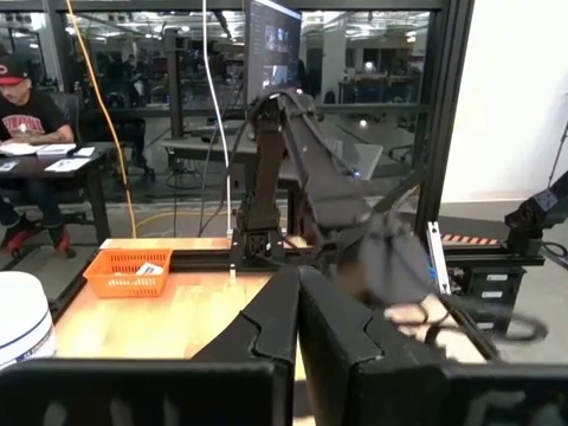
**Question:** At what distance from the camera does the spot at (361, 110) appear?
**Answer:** 3.49 meters.

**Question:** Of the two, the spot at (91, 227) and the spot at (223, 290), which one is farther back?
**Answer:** The spot at (91, 227).

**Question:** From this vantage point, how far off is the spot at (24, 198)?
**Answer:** 2.42 meters.

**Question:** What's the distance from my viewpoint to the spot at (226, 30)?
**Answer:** 2.69 meters.

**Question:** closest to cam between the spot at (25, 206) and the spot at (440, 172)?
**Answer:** The spot at (440, 172).

